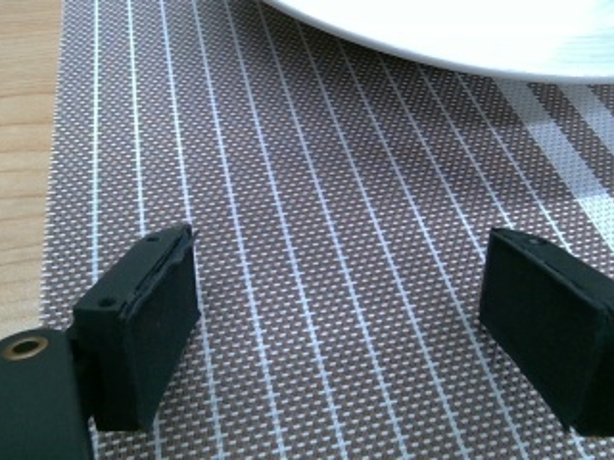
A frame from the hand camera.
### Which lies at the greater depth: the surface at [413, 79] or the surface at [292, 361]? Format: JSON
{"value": "surface at [413, 79]"}

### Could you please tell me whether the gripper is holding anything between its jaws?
No, it isn't.

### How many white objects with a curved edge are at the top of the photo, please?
One

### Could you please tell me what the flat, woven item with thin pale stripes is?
A placemat

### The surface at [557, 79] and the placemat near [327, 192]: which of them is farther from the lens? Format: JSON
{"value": "placemat near [327, 192]"}

